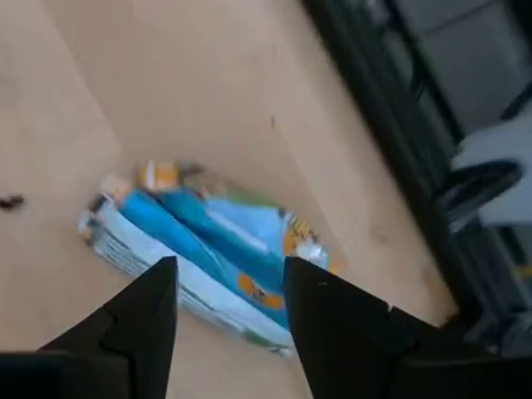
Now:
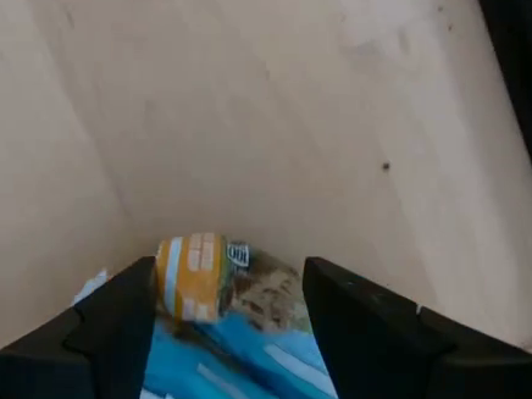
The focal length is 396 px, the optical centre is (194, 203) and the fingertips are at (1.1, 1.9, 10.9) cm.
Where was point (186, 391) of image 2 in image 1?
[160, 223]
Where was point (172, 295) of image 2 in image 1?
[151, 181]
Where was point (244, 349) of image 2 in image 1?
[193, 212]
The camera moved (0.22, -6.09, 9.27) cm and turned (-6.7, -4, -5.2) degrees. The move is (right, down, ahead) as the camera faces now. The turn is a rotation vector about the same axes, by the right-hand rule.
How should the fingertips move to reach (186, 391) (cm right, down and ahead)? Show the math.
Same point in image 1: (160, 223)
Lens distortion: small
With the camera's turn undone = (160, 223) rotated by (6.7, 4, 5.2) degrees = (188, 175)
Parallax in y = 175 − 391 = -216 px
Pixels from centre = 175 − 203 = -28 px
Depth = (focal length × move down − pixels from centre × move ahead) / parallax = (396 × (-6.09) − (-28) × 9.27) / (-216) = (-2411.64 − (-259.56)) / (-216) = -2152.08 / (-216) = 10.0 cm
Right of the camera = (x − centre x) × depth / focal length = (186 − 194) × 10.0 / 396 = -0.2 cm
Down from the camera = (y − centre y) × depth / focal length = (391 − 203) × 10.0 / 396 = 4.7 cm
Offset = (right, down, depth) − fingertips = (-0.2, 4.7, 10.0) − (1.1, 1.9, 10.9) = (-1.3, 2.8, -0.9) cm
Between the fingers? no
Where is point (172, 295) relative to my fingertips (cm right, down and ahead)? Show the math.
Same point in image 1: (151, 181)
Lens distortion: small
With the camera's turn undone = (151, 181) rotated by (6.7, 4, 5.2) degrees = (183, 132)
Parallax in y = 132 − 295 = -163 px
Pixels from centre = 132 − 203 = -71 px
Depth = (focal length × move down − pixels from centre × move ahead) / parallax = (396 × (-6.09) − (-71) × 9.27) / (-163) = (-2411.64 − (-658.17)) / (-163) = -1753.47 / (-163) = 10.8 cm
Right of the camera = (x − centre x) × depth / focal length = (172 − 194) × 10.8 / 396 = -0.6 cm
Down from the camera = (y − centre y) × depth / focal length = (295 − 203) × 10.8 / 396 = 2.5 cm
Offset = (right, down, depth) − fingertips = (-0.6, 2.5, 10.8) − (1.1, 1.9, 10.9) = (-1.7, 0.6, -0.1) cm
Between the fingers? yes
